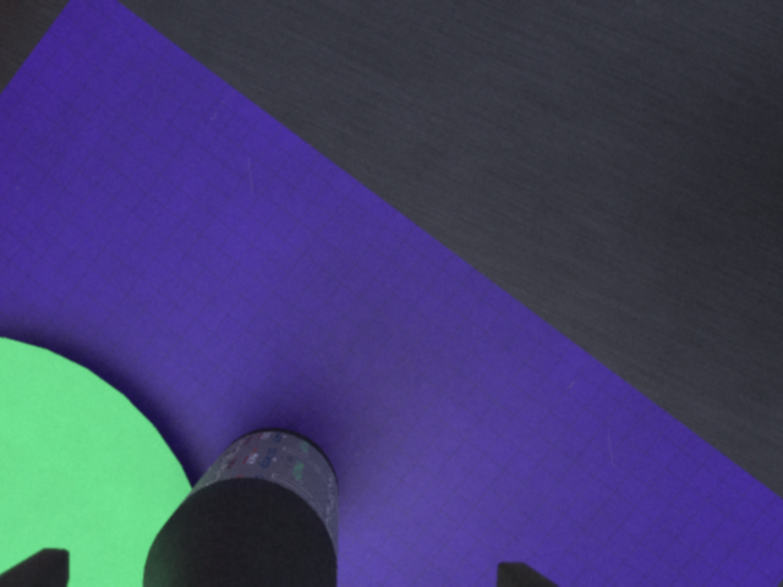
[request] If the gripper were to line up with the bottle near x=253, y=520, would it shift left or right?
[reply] left
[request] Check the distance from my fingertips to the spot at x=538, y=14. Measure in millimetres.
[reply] approximately 354 millimetres
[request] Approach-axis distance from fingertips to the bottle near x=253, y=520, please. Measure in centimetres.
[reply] approximately 12.2 centimetres
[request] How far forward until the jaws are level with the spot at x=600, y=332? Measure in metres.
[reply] approximately 0.270 metres
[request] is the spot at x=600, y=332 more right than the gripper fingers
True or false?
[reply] true
